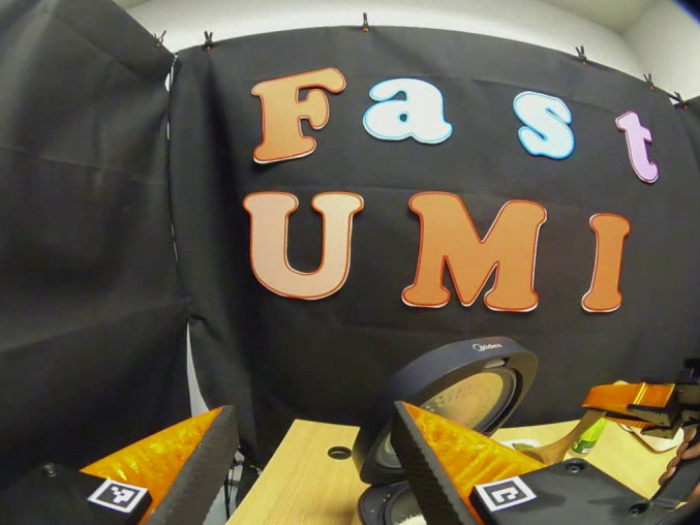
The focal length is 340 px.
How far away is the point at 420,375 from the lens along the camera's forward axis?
0.963 feet

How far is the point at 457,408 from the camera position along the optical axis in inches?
14.04

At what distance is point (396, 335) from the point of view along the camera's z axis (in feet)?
2.802

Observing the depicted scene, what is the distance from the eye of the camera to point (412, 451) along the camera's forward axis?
119 mm

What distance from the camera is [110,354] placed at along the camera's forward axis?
23.64 inches

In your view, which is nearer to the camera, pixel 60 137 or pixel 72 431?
pixel 72 431

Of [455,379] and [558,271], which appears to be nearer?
[455,379]

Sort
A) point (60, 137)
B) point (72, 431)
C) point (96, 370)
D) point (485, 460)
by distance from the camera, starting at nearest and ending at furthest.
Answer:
1. point (485, 460)
2. point (72, 431)
3. point (60, 137)
4. point (96, 370)

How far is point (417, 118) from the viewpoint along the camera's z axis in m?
0.818

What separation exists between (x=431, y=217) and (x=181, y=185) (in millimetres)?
759

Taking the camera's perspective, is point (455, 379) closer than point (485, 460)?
No

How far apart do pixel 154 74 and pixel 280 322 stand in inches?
40.29

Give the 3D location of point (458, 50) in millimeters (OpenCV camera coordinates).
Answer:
(363, -740, 787)

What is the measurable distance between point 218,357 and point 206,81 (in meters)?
1.087

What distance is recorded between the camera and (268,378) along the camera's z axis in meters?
0.993

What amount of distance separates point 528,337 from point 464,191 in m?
0.473

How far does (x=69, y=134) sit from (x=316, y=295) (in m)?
0.793

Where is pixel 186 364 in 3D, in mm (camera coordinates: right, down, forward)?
(-534, 386, 952)

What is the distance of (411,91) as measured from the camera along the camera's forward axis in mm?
817

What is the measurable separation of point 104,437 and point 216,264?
2.192 feet

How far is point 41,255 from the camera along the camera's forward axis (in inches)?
17.04

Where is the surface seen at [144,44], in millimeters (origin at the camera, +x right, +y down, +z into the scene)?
(-622, -811, 681)

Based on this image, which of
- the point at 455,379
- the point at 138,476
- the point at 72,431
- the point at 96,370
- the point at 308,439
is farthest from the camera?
the point at 308,439
